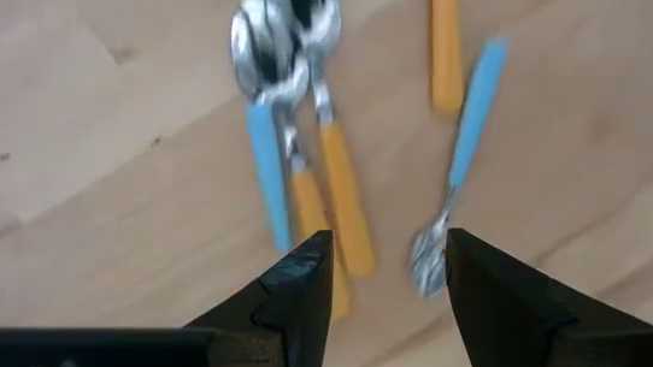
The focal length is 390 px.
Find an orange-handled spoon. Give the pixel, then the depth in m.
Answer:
[336,183], 0.231 m

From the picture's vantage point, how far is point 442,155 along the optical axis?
9.38 inches

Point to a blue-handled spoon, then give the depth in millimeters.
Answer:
(268,159), 227 millimeters

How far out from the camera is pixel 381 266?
246 mm

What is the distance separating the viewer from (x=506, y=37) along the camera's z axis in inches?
9.05

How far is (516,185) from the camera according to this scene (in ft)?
0.796

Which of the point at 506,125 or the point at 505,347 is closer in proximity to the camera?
the point at 505,347

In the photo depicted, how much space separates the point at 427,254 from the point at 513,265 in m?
0.172

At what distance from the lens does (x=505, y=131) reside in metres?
0.238

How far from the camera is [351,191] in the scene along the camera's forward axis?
23.2cm

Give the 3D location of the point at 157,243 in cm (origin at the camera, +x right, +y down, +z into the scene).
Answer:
(-10.1, 3.6, 23.9)

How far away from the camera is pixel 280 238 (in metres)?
0.236

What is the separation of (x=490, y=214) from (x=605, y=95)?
0.106 m

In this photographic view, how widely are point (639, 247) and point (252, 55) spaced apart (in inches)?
10.98

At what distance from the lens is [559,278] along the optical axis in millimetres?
252

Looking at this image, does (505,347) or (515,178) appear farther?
(515,178)

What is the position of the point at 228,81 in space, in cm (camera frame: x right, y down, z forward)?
(-5.6, -5.9, 22.8)

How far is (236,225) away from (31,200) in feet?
0.384

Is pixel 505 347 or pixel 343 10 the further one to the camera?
pixel 343 10
